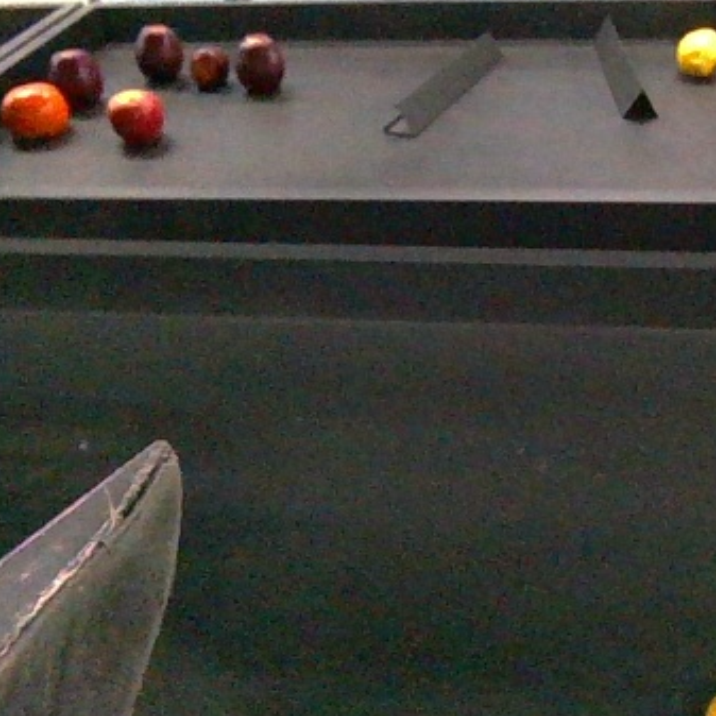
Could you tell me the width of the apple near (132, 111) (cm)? 7.1cm.
